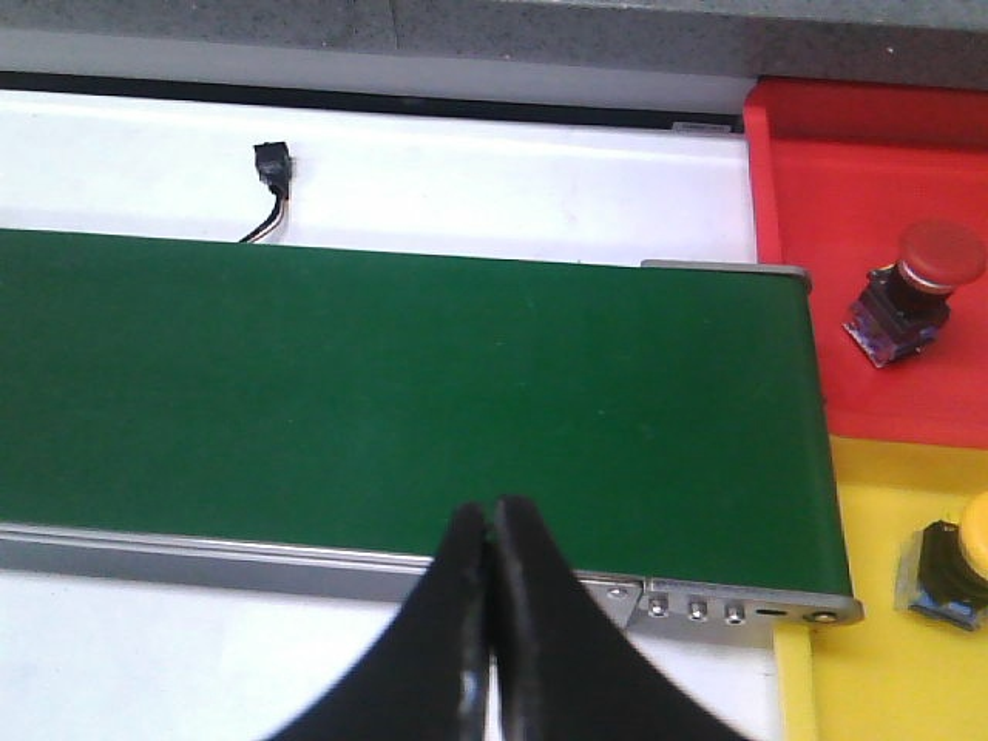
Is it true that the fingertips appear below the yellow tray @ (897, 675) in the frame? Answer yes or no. No
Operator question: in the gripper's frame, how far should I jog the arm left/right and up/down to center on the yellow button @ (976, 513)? Right 18.0 centimeters; down 8.7 centimeters
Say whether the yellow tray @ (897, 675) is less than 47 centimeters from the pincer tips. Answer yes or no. Yes
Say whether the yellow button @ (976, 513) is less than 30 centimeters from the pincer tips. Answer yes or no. Yes
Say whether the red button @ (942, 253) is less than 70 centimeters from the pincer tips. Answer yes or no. Yes
